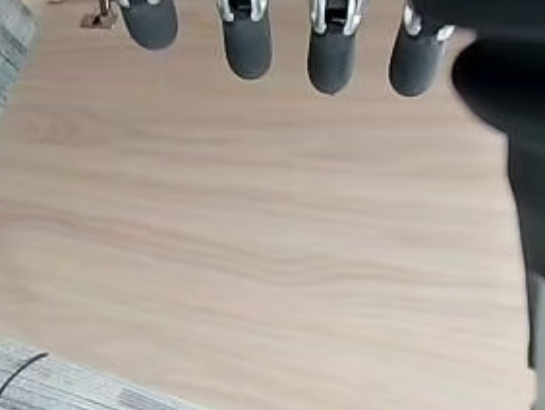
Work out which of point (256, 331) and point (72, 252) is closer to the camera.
The nearer one is point (256, 331).
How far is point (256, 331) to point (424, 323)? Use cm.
That's roughly 14.6 cm.
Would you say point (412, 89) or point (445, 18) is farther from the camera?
Point (412, 89).
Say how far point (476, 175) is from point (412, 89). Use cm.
34.3 cm or so.
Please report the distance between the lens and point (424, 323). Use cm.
I'd say 46.1 cm.
